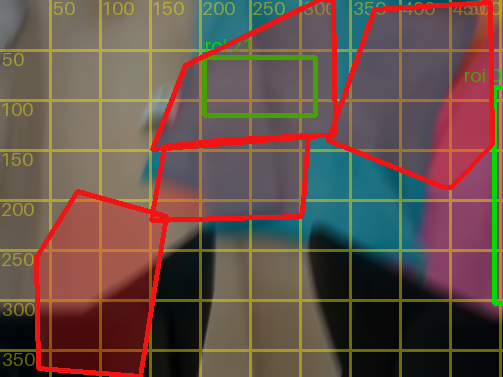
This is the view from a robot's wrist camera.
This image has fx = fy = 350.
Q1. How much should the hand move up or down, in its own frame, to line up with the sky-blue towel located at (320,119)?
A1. 2.5 centimeters up

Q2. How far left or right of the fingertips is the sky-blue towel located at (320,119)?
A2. 3.4 centimeters to the right

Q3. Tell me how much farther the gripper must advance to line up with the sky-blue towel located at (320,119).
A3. 9.0 centimeters

